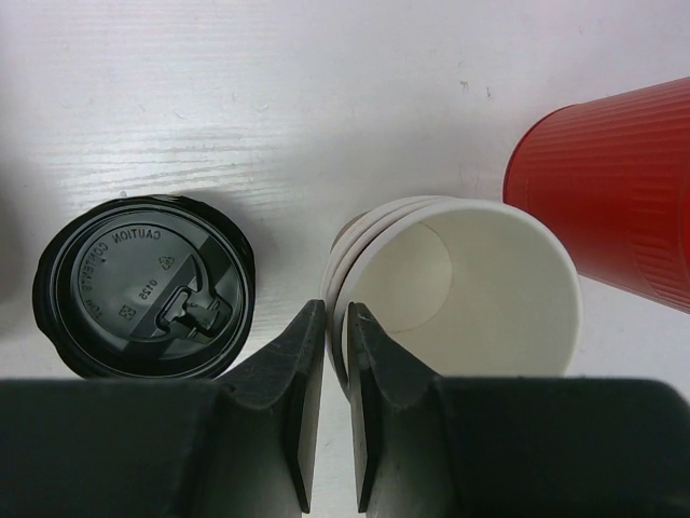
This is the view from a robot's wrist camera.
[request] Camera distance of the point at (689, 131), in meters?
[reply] 0.147
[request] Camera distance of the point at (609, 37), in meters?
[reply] 0.260
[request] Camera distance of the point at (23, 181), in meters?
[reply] 0.239
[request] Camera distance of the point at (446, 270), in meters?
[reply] 0.232
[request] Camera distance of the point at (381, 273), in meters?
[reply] 0.239
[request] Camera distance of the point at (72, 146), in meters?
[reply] 0.239
